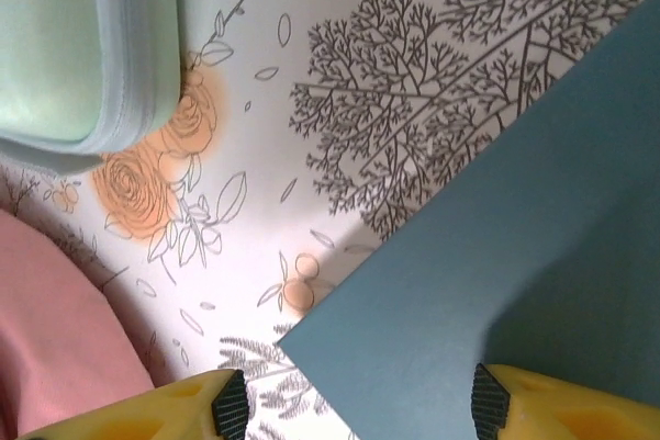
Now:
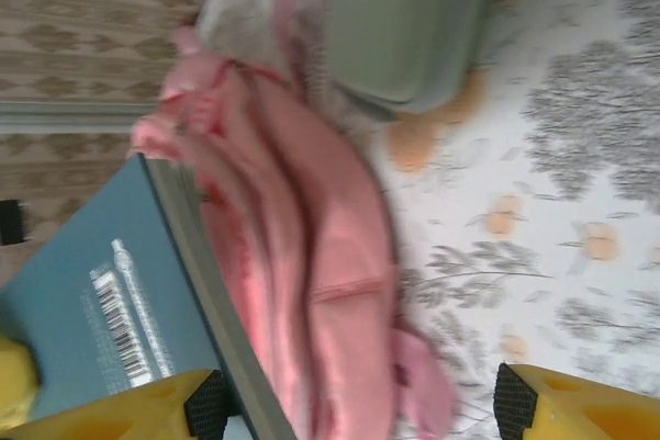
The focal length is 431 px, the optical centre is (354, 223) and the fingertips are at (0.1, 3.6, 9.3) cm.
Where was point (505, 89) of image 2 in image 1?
[255, 89]
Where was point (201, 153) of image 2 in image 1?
out of view
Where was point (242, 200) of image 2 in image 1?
out of view
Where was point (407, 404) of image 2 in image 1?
out of view
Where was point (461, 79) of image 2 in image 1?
[182, 82]
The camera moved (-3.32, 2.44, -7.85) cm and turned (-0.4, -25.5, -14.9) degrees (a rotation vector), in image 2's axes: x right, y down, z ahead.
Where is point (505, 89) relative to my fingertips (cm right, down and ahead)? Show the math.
Same point in image 1: (255, 89)
Lens distortion: small, but there's too little parallax to triangulate reliably
Estimated depth ≈ 19.4 cm
Right of the camera = (x - centre x) × depth / focal length = (505 - 354) × 19.4 / 431 = 6.8 cm
Down from the camera = (y - centre y) × depth / focal length = (89 - 223) × 19.4 / 431 = -6.0 cm
From the fingertips = (right, down, depth) - fingertips = (6.8, -6.0, 19.4) - (0.1, 3.6, 9.3) = (6.7, -9.6, 10.1) cm
Would the fingertips close on that exact spot? no
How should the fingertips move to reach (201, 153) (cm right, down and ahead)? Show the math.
Same point in image 1: out of view, so can't triangulate
Estimated depth ≈ 31.7 cm
Right of the camera = (x - centre x) × depth / focal length = (201 - 354) × 31.7 / 431 = -11.3 cm
Down from the camera = (y - centre y) × depth / focal length = (153 - 223) × 31.7 / 431 = -5.1 cm
From the fingertips = (right, down, depth) - fingertips = (-11.3, -5.1, 31.7) - (0.1, 3.6, 9.3) = (-11.4, -8.7, 22.4) cm
Would the fingertips close on that exact spot? no
